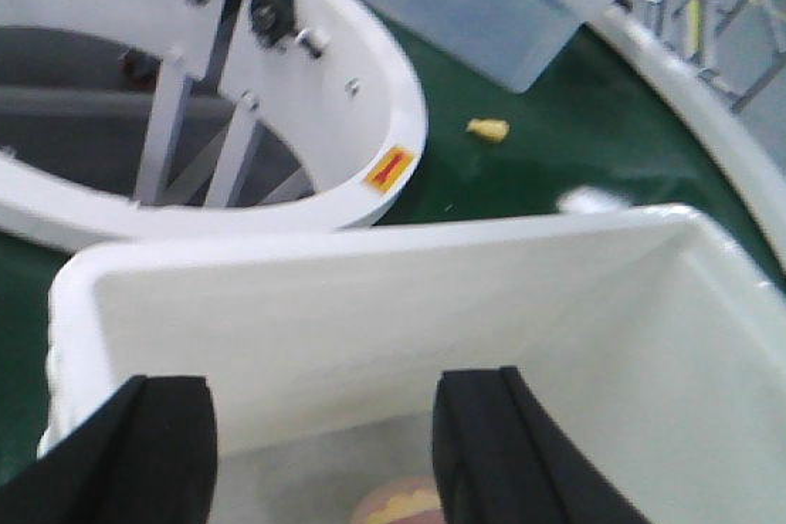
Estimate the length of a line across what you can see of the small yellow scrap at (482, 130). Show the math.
Real size ≈ 5.1 cm
Endpoints: (467, 129), (508, 132)
Size in pixels = √((508 − 467)² + (132 − 129)²) = 41 px
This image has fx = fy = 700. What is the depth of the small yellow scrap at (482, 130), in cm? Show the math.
Distance from the camera = focal length × real size / size in pixels = 700 × 5.1 / 41 = 87.1 cm
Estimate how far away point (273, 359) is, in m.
0.359
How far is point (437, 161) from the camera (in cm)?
80.4
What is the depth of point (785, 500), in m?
0.385
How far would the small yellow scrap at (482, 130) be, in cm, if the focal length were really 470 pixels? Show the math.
Distance from the camera = focal length × real size / size in pixels = 470 × 5.1 / 41 = 58.5 cm
